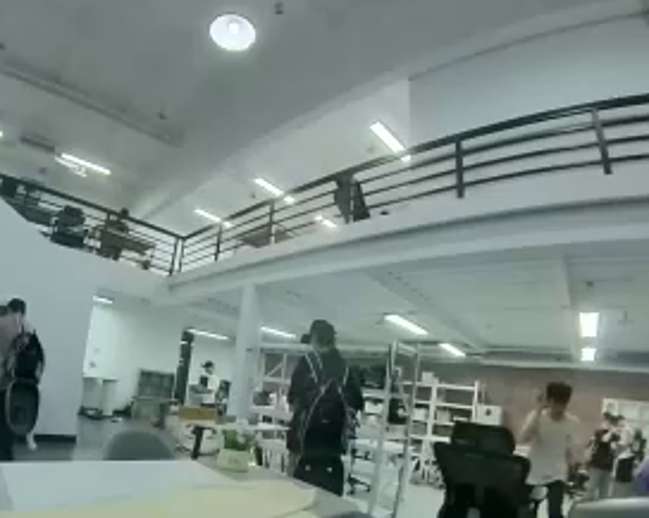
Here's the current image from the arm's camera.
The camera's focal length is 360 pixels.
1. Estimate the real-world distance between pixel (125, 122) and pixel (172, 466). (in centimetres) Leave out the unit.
740.8
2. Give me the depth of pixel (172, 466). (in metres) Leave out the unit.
1.052
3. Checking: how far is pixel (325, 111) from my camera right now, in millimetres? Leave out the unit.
5290
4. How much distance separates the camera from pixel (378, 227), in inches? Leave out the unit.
143.2
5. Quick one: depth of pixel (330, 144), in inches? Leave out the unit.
260.8
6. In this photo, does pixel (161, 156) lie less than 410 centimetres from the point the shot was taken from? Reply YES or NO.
NO
